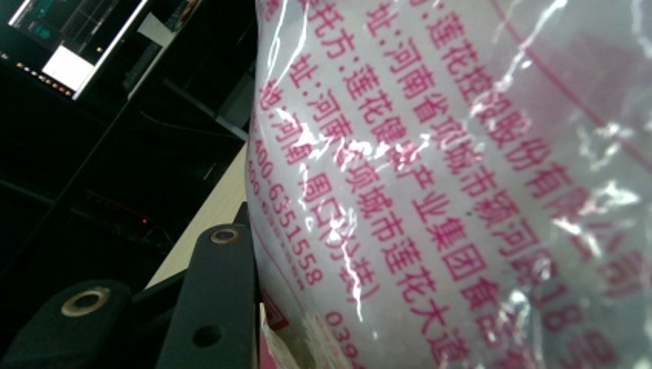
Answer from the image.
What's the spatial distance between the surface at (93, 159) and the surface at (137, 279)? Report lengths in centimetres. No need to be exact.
68
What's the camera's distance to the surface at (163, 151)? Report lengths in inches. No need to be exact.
71
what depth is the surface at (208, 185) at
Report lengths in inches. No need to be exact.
62
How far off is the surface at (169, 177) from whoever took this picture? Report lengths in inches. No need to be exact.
61
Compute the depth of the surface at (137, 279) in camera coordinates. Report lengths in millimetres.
1387
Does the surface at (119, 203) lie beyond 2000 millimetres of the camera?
no
